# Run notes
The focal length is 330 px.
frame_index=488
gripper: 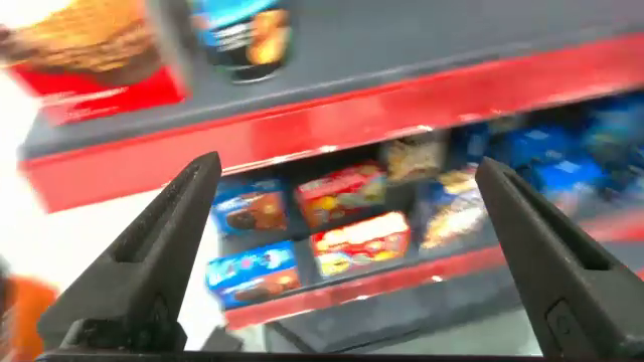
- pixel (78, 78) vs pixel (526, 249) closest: pixel (526, 249)
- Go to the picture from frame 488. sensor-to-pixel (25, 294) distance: 12.2 inches
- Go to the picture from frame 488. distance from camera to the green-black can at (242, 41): 8.8 inches
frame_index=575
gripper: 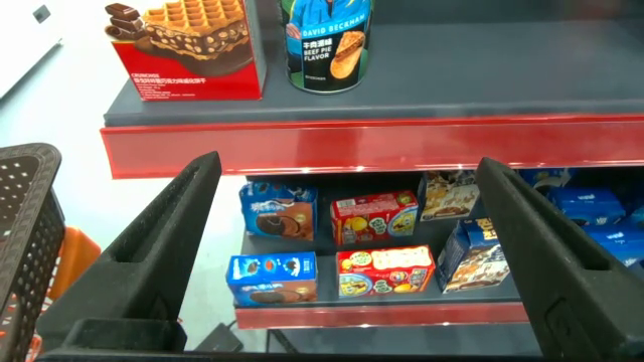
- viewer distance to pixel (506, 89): 10.1 inches
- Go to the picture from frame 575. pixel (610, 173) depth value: 21.9 inches
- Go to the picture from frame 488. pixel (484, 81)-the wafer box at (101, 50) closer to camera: the wafer box at (101, 50)
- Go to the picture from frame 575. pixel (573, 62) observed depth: 11.1 inches
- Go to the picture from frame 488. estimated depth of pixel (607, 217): 24.0 inches
